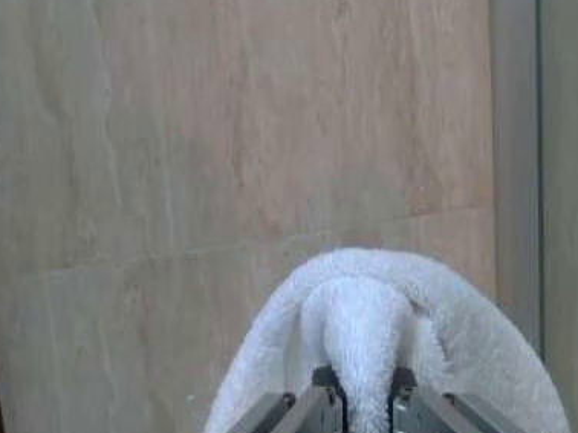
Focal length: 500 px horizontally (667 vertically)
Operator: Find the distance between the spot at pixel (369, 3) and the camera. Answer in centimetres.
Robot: 46.5 cm or so.
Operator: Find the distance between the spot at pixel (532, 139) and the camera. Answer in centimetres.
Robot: 44.4 cm or so.
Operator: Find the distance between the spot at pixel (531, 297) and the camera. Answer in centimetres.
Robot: 45.7 cm or so.
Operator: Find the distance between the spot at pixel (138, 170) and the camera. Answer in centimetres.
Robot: 48.5 cm or so.
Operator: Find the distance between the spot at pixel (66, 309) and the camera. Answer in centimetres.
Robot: 50.1 cm or so.
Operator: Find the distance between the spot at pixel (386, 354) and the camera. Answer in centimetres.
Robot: 18.3 cm or so.
